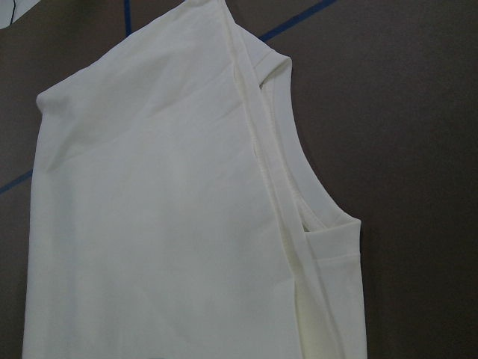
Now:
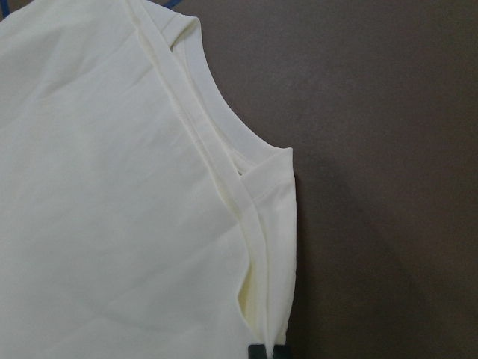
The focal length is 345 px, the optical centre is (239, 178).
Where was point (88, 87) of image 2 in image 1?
[185, 113]
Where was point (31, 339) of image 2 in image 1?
[116, 328]
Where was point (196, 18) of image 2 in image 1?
[289, 58]
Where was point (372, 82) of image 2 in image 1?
[459, 157]
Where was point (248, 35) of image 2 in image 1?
[336, 82]
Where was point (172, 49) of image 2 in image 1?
[261, 87]
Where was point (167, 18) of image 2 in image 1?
[262, 53]
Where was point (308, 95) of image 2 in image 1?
[386, 158]
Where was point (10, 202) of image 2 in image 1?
[114, 207]
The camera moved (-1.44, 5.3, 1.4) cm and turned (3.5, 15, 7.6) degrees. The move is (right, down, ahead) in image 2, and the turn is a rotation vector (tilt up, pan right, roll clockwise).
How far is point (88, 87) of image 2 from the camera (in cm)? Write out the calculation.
In image 1: (185, 113)
Lens distortion: small
Without the rotation = (185, 113) rotated by (-3.5, -15, -7.6) degrees = (80, 145)
Parallax in y = 145 - 87 = 58 px
Pixels from centre = 145 - 178 = -33 px
Depth = (focal length × move down - pixels from centre × move ahead) / parallax = (345 × 5.3 - (-33) × 1.4) / 58 = (1828.5 - (-46.2)) / 58 = 1874.7 / 58 = 32.3 cm
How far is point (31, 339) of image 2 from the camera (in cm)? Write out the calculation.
In image 1: (116, 328)
Lens distortion: small
Without the rotation = (116, 328) rotated by (-3.5, -15, -7.6) degrees = (22, 401)
Parallax in y = 401 - 339 = 62 px
Pixels from centre = 401 - 178 = 223 px
Depth = (focal length × move down - pixels from centre × move ahead) / parallax = (345 × 5.3 - 223 × 1.4) / 62 = (1828.5 - 312.2) / 62 = 1516.3 / 62 = 24.5 cm
